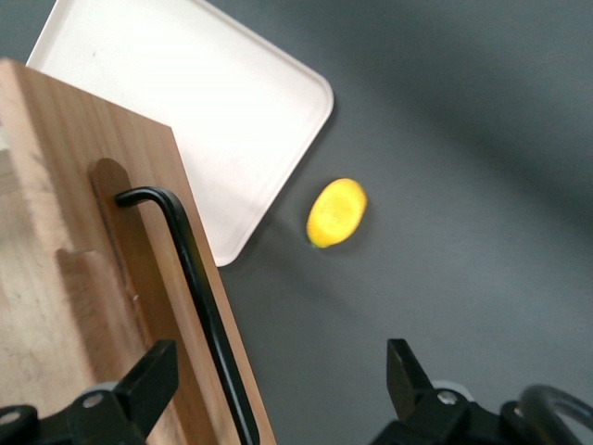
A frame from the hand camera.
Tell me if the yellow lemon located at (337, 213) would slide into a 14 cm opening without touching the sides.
yep
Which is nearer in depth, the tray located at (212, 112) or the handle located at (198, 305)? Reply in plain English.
It's the handle.
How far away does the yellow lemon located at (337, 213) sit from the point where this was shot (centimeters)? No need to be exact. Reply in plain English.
About 41 cm from the camera.
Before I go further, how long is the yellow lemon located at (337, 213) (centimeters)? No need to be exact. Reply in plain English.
9 cm or so.
